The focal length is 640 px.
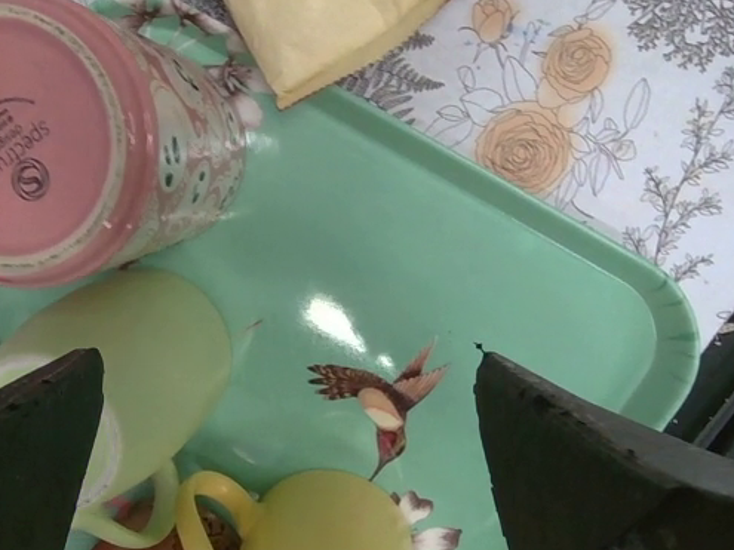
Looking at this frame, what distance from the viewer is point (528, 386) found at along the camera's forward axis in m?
0.12

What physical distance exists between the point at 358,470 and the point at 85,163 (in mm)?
199

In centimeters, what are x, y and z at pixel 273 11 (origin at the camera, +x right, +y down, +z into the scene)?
(-3.7, -10.2, 24.4)

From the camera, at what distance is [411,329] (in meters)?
0.29

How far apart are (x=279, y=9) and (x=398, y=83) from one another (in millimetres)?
62

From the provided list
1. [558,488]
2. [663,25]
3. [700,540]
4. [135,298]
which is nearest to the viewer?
[700,540]

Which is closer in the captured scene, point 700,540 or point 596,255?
point 700,540

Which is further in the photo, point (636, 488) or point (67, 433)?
point (67, 433)

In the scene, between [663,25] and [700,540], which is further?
[663,25]

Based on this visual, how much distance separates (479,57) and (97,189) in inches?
6.93

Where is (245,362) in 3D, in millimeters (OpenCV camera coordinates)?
(-58, 42, 298)

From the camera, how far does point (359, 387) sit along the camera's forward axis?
0.30m

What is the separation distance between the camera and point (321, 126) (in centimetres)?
27.9

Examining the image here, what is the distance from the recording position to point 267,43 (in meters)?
0.25

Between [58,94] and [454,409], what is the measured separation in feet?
0.70

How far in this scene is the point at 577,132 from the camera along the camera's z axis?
0.28 metres

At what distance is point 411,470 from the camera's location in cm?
30.5

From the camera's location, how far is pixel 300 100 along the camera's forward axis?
0.821ft

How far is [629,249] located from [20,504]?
0.24 meters

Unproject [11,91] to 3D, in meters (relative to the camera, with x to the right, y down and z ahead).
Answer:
(-0.099, -0.051, 0.167)

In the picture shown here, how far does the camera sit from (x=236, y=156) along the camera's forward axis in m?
0.26

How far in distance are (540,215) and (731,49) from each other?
100mm

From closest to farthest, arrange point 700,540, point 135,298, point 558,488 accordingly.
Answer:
point 700,540 → point 558,488 → point 135,298
